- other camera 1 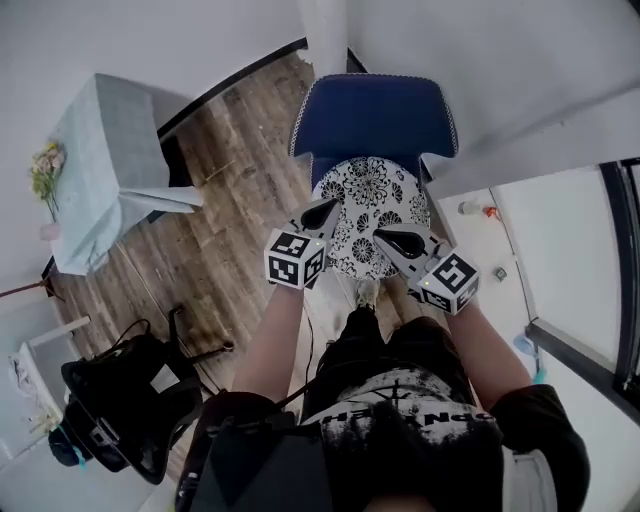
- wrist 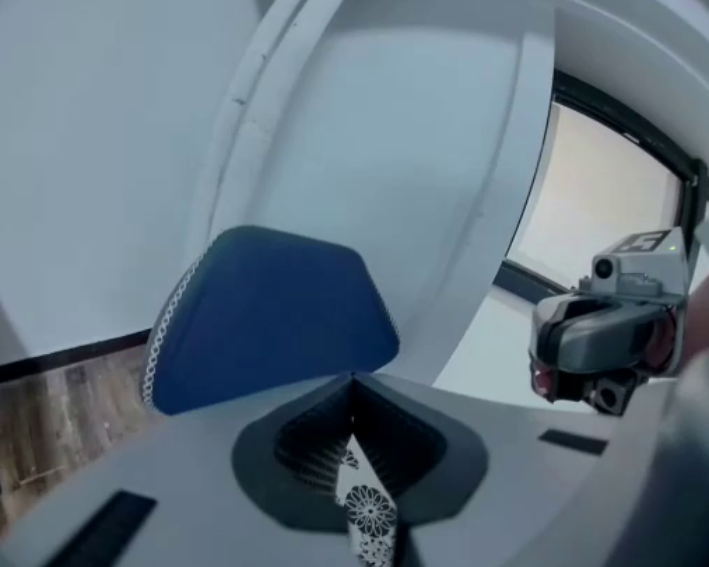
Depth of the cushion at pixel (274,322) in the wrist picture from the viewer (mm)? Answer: approximately 302 mm
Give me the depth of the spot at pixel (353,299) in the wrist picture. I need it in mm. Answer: approximately 416 mm
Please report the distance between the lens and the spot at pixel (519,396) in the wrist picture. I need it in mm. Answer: approximately 751 mm
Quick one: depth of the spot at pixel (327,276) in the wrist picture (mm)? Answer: approximately 378 mm
